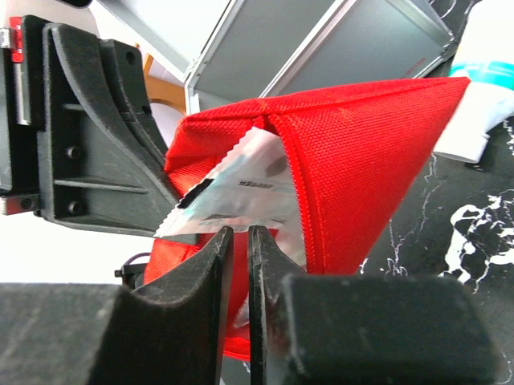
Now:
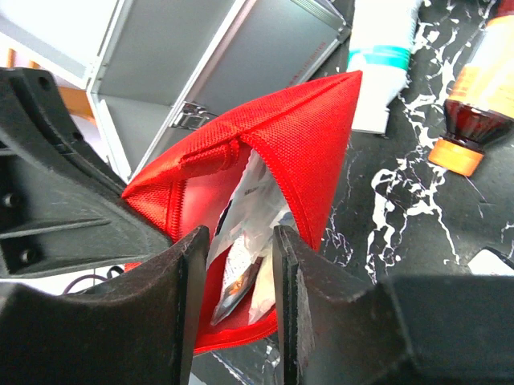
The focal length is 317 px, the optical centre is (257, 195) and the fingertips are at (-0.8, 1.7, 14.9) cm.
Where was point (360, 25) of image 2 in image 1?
[468, 36]
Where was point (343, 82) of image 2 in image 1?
[435, 86]
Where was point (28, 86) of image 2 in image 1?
[115, 56]
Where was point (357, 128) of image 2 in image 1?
[445, 152]
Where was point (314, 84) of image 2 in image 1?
[393, 83]
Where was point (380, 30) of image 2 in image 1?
[493, 43]
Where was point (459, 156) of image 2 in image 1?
out of view
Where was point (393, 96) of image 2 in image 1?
[497, 122]
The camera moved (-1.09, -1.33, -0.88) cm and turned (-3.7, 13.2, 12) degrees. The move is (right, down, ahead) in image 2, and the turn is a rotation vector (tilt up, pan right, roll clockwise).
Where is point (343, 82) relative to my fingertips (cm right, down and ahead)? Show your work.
In image 1: (435, 86)
Lens distortion: small
Without the rotation = (435, 86) rotated by (3.7, -13.2, -12) degrees = (326, 48)
Disparity in y = 48 - 82 = -34 px
Pixels from centre = 48 - 195 = -147 px
Depth = (focal length · move down - pixels from centre · move ahead) / disparity = (317 · (-1.33) - (-147) · (-0.88)) / (-34) = (-421.61 - 129.36) / (-34) = -550.97 / (-34) = 16.2 cm
Right of the camera = (x - centre x) · depth / focal length = (343 - 257) · 16.2 / 317 = 4.4 cm
Down from the camera = (y - centre y) · depth / focal length = (82 - 195) · 16.2 / 317 = -5.8 cm
Offset = (right, down, depth) - fingertips = (4.4, -5.8, 16.2) - (-0.8, 1.7, 14.9) = (5.2, -7.5, 1.3) cm
Between the fingers? no
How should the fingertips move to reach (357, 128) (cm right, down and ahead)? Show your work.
In image 1: (445, 152)
Lens distortion: small
Without the rotation = (445, 152) rotated by (3.7, -13.2, -12) degrees = (346, 108)
Disparity in y = 108 - 128 = -20 px
Pixels from centre = 108 - 195 = -87 px
Depth = (focal length · move down - pixels from centre · move ahead) / disparity = (317 · (-1.33) - (-87) · (-0.88)) / (-20) = (-421.61 - 76.56) / (-20) = -498.17 / (-20) = 24.9 cm
Right of the camera = (x - centre x) · depth / focal length = (357 - 257) · 24.9 / 317 = 7.9 cm
Down from the camera = (y - centre y) · depth / focal length = (128 - 195) · 24.9 / 317 = -5.3 cm
Offset = (right, down, depth) - fingertips = (7.9, -5.3, 24.9) - (-0.8, 1.7, 14.9) = (8.7, -7.0, 10.0) cm
Between the fingers? no
